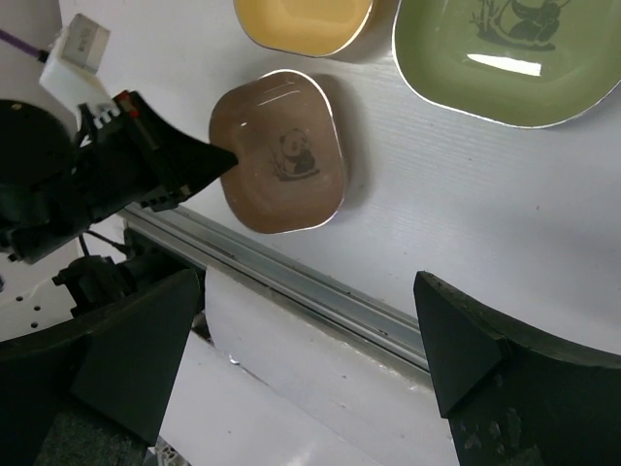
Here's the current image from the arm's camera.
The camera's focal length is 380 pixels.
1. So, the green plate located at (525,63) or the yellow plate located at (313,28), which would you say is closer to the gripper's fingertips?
The green plate
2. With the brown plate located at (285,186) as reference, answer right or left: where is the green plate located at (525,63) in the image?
Right
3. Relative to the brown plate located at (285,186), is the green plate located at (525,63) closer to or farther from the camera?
Closer
